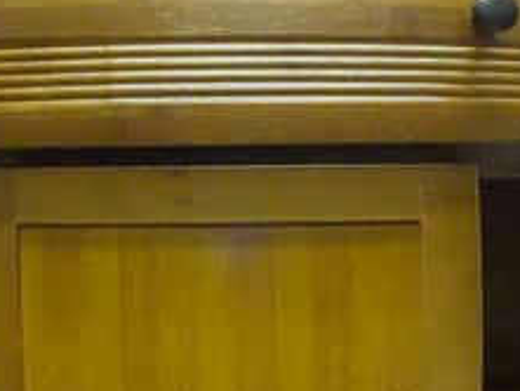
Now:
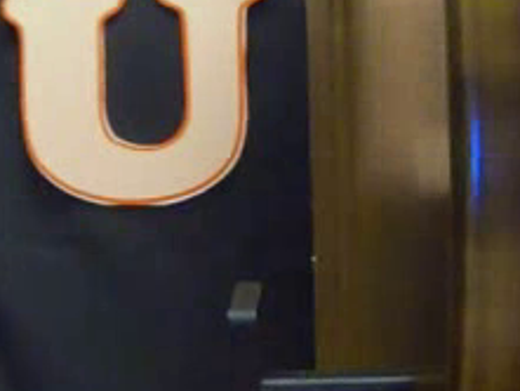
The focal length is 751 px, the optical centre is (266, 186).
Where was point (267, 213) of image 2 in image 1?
out of view
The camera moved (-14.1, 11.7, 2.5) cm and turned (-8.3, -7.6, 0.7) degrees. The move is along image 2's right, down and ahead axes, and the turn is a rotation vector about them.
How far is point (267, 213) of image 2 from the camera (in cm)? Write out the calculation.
Match in image 1: out of view, so can't triangulate
Depth ~ 92.6 cm
